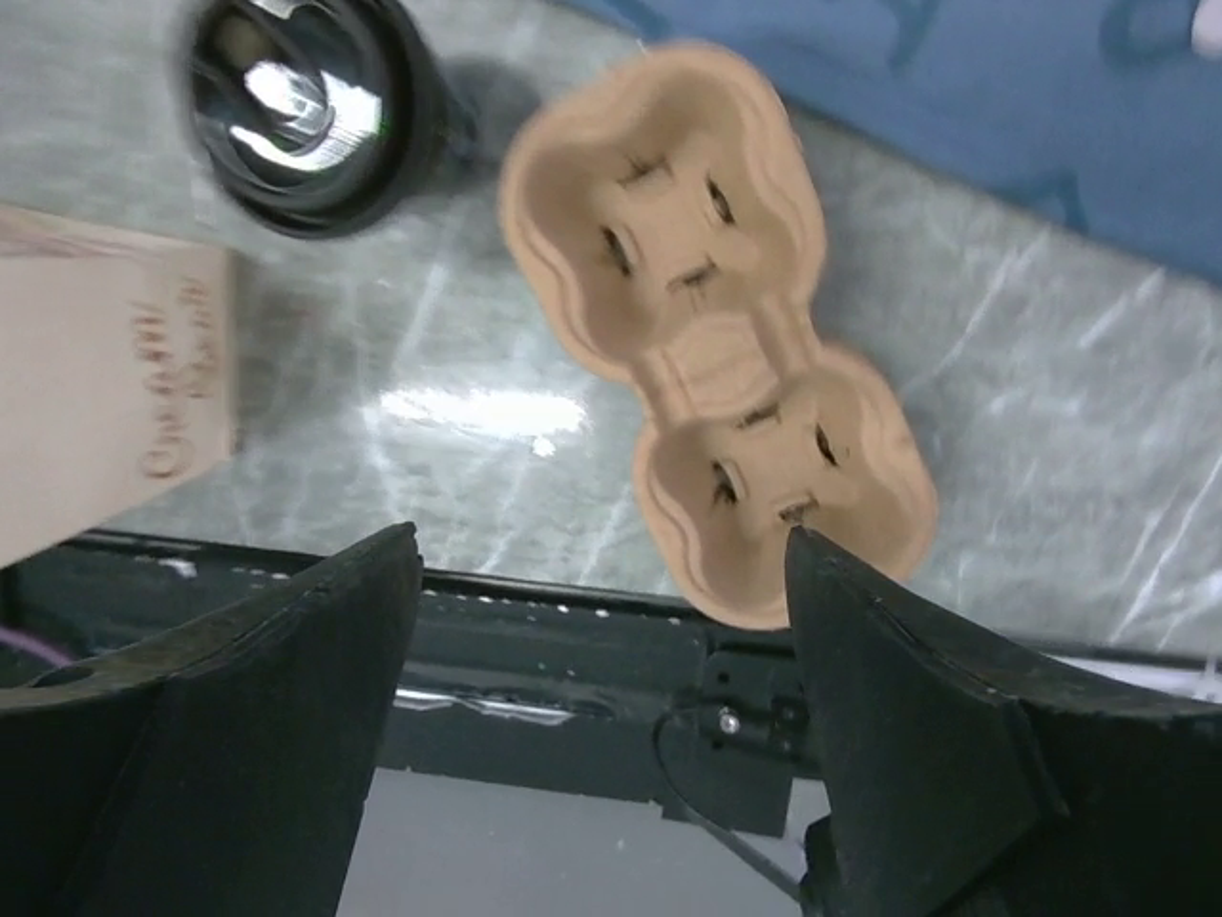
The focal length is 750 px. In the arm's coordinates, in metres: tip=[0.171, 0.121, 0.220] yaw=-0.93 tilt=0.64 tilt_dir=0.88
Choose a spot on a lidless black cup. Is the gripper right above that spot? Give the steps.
Lidless black cup: pixel (329, 115)
Spot straight below the gripper: (683, 407)
Error right in the image ≈ -0.109 m
Error up in the image ≈ 0.100 m
Image right, in the arm's axes = (cos(yaw), sin(yaw)) = (cos(-0.93), sin(-0.93)) = (0.598, -0.802)
Image up, in the arm's axes = (-sin(yaw), cos(yaw)) = (0.802, 0.598)
Move = error right × image right + error up × image up = -0.109 × (0.598, -0.802) + 0.100 × (0.802, 0.598) = (0.015, 0.147) m
New position = tip + move = (0.171, 0.121) + (0.015, 0.147) = (0.186, 0.268) m
Distance to move = √(0.015² + 0.147²) = 0.148 m
Lined up (within 0.02 m)? 0.148 ≥ 0.02, so no
